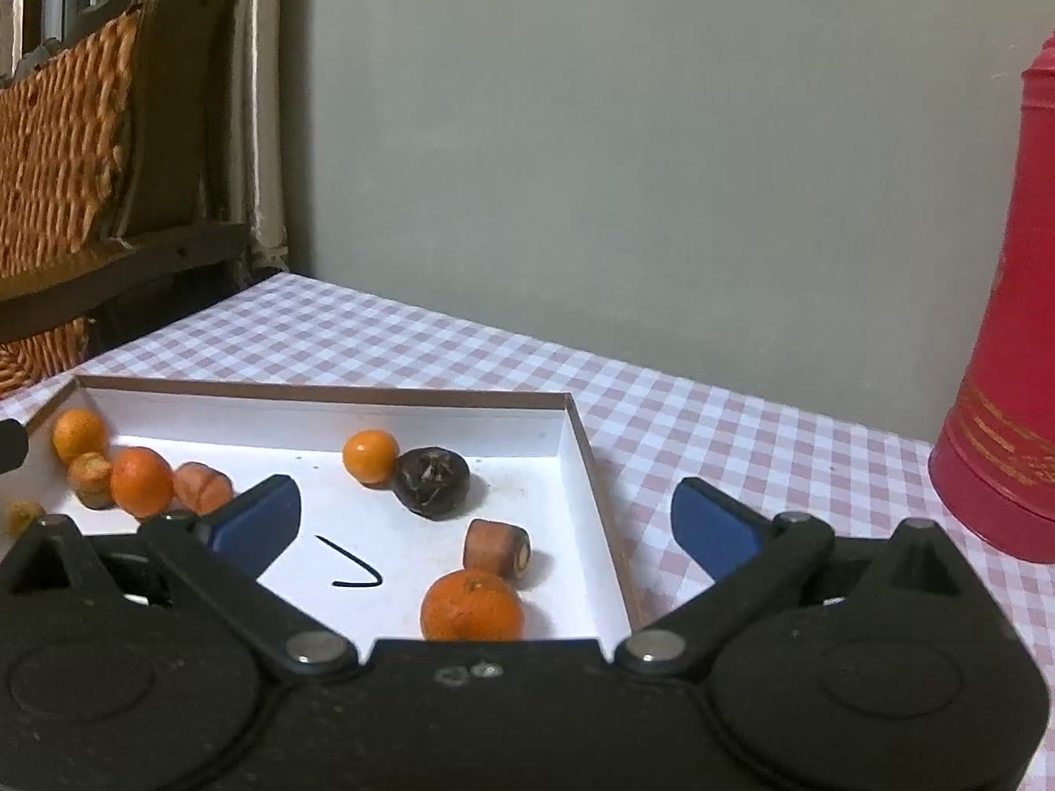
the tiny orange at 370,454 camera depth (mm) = 305
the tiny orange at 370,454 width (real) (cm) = 3
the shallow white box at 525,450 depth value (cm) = 34
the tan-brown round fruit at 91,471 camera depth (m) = 0.26
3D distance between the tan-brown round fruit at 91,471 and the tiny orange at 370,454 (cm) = 17
